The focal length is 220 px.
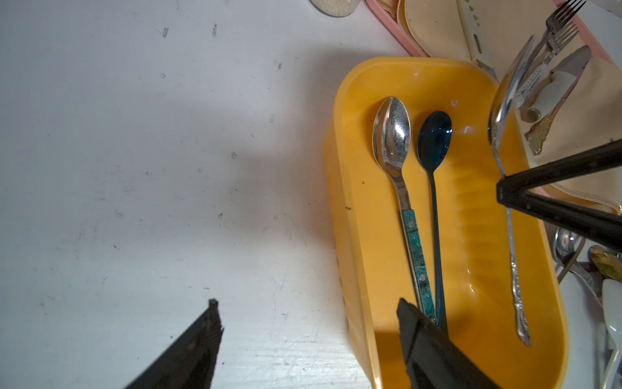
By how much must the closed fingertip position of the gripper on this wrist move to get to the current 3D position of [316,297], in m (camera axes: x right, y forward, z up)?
(0.007, 0.092, -0.036)

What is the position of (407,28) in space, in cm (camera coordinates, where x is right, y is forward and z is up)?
(11.0, 24.0, 16.7)

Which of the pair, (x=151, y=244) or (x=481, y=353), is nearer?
(x=151, y=244)

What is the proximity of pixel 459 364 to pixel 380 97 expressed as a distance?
0.186m

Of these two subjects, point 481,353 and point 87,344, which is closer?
point 87,344

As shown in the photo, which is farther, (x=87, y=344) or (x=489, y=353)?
(x=489, y=353)

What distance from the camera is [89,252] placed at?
0.503ft

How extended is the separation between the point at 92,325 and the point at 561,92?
1.712 feet

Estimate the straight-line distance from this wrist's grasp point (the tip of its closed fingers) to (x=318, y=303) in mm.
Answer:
101

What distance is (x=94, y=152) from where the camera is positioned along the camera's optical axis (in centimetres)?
16.2

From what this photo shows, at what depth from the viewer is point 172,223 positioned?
0.168 metres

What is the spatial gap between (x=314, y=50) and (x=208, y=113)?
12.0cm

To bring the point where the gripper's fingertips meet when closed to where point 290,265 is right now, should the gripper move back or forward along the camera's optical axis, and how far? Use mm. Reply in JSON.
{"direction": "forward", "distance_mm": 90}

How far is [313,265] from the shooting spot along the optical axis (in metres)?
0.190

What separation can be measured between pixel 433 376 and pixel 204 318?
0.081 meters

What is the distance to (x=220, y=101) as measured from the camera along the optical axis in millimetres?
190

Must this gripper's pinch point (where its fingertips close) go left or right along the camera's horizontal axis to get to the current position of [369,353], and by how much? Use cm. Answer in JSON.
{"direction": "right", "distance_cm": 3.6}

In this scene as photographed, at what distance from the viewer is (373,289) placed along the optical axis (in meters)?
0.197

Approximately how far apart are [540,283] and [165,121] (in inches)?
13.09

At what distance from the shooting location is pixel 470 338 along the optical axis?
0.662 feet

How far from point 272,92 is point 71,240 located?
184 millimetres

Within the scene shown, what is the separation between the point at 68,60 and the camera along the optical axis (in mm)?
166

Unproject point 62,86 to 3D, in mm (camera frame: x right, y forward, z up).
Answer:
(-185, 163, 73)

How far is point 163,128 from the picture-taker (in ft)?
0.578

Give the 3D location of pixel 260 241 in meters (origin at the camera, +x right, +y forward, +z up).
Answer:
(-0.040, 0.182, -0.040)
